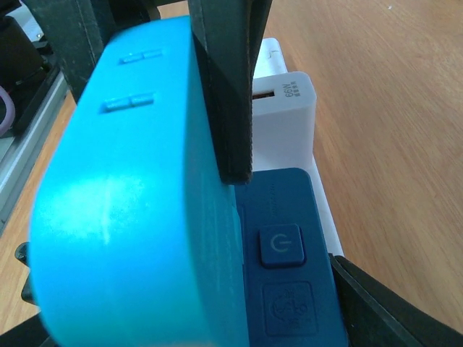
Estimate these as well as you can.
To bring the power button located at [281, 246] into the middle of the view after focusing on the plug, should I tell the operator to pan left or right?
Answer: Right
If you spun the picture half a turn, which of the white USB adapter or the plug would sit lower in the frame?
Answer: The white USB adapter
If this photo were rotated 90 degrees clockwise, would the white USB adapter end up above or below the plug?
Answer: Below
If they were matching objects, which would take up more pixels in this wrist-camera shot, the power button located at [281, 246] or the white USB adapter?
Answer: The power button
